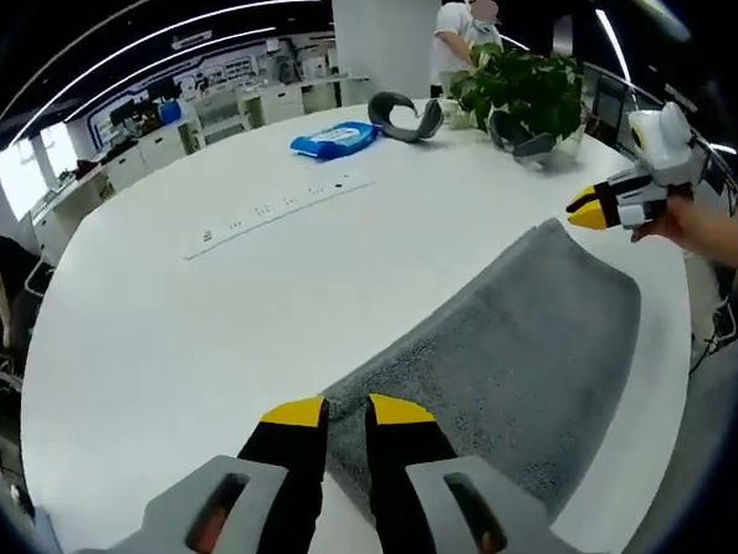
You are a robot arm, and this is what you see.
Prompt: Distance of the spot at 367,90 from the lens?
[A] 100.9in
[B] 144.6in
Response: A

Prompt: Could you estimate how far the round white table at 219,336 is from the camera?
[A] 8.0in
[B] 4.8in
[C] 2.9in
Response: A

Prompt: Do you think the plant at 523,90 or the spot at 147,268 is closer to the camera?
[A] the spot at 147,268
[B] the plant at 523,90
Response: A

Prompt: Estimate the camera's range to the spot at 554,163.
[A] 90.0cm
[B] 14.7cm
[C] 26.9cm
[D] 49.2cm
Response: D

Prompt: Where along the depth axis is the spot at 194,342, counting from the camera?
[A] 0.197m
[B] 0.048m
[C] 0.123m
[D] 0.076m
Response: A

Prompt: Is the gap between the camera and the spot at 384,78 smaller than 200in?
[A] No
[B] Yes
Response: B

